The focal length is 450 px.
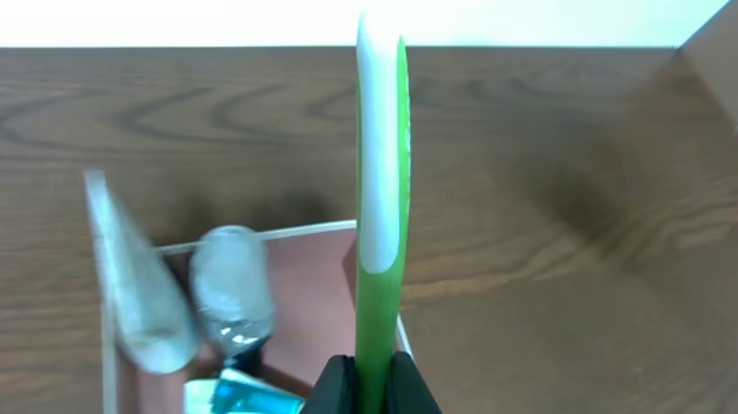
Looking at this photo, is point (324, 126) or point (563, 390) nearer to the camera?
point (563, 390)

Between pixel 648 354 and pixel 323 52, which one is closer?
pixel 648 354

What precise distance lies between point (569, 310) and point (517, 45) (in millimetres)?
405

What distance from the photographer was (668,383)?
1.504 feet

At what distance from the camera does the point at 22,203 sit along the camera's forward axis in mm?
379

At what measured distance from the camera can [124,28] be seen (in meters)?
0.47

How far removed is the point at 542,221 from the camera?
0.52 m

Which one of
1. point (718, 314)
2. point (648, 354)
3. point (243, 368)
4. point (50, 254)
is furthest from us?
point (718, 314)

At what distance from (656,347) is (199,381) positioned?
1.513 ft

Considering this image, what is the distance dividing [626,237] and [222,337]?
486mm

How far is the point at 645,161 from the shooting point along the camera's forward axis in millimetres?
622

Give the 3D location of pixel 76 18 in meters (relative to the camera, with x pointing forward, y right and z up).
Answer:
(0.446, -0.297, 0.191)

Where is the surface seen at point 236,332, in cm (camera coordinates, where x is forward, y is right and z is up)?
(27.5, -8.3, -7.9)

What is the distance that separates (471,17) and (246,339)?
50.9cm

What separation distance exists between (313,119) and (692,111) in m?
0.61

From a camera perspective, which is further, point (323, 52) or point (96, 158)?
point (323, 52)

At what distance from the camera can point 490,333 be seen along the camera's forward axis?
434 millimetres

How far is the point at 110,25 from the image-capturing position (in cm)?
46.3

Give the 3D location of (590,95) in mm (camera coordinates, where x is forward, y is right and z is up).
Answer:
(663, 325, 164)

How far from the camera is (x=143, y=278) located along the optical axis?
210 mm

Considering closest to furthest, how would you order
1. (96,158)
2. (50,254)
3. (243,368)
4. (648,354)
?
(243,368) < (50,254) < (96,158) < (648,354)

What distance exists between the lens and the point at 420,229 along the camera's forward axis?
473mm

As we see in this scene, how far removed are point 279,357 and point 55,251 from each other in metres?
0.21
